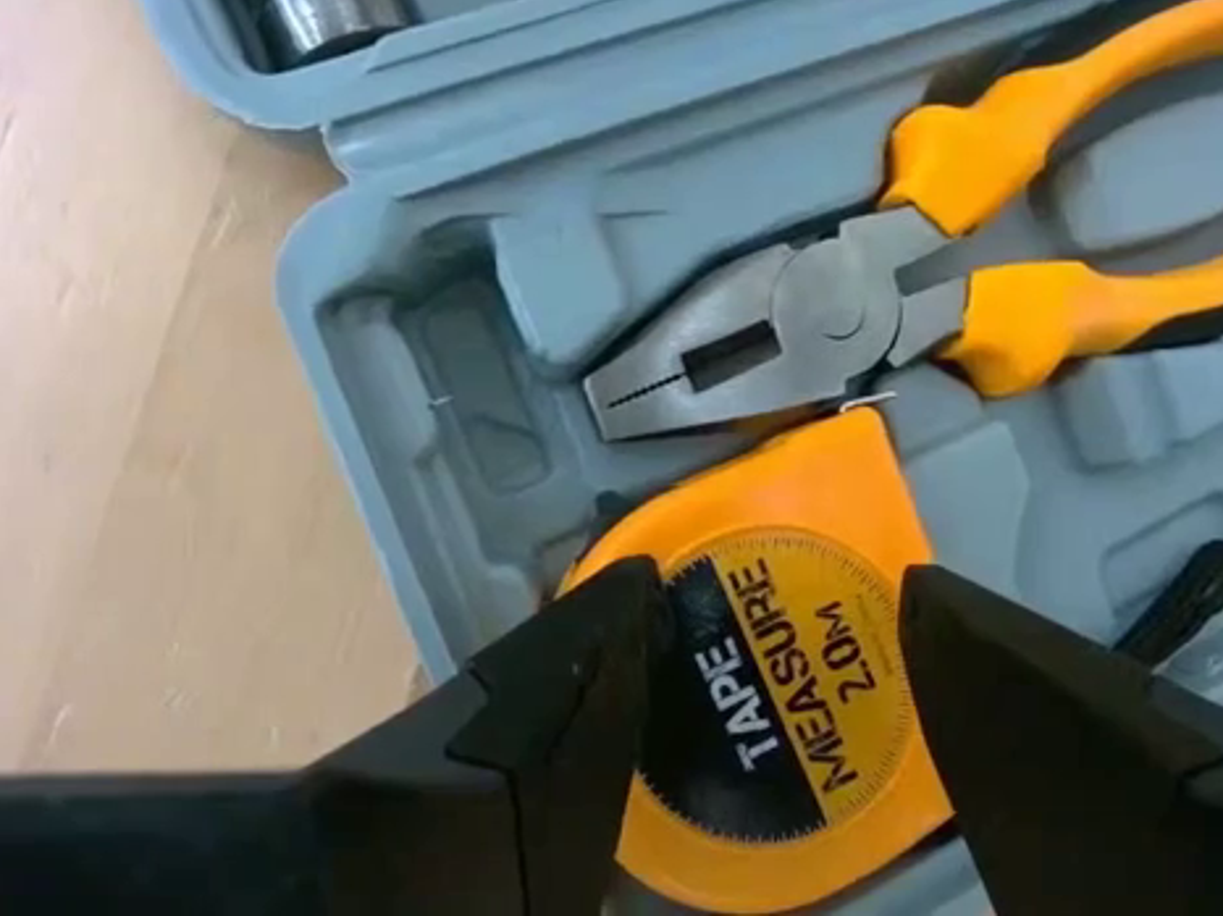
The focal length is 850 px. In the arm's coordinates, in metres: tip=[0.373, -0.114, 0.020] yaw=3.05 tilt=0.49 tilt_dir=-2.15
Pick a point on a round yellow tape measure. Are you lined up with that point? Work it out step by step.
Round yellow tape measure: at (772, 667)
Spot straight below the gripper: (792, 599)
Gap right in the image ≈ -0.005 m
Gap up in the image ≈ -0.008 m
Image right, in the arm's axes = (cos(yaw), sin(yaw)) = (cos(3.05), sin(3.05)) = (-0.996, 0.091)
Image up, in the arm's axes = (-sin(yaw), cos(yaw)) = (-0.091, -0.996)
Move = gap right * image right + gap up * image up = -0.005 * (-0.996, 0.091) + (-0.008) * (-0.091, -0.996) = (0.006, 0.008) m
Target = tip + move = (0.373, -0.114) + (0.006, 0.008) = (0.379, -0.106) m
Length of the move = sqrt(0.006^2 + 0.008^2) = 0.010 m
Lined up (within 0.02 m)? 0.010 < 0.02, so yes
